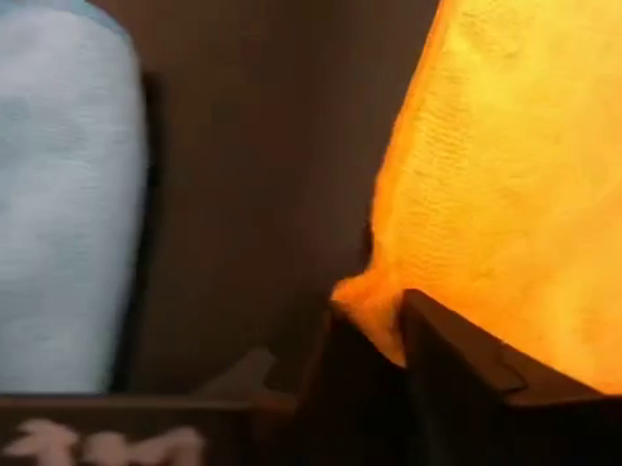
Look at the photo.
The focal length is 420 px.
the soft orange microfiber cloth @ 553,218 along-axis offset from the jaw tips (cm)	1.4
the soft orange microfiber cloth @ 553,218 side relative to gripper (left/right)	right
the pale blue towel @ 27,135 left or right of hand	left
gripper advance to level with the pale blue towel @ 27,135 (cm)	2.0
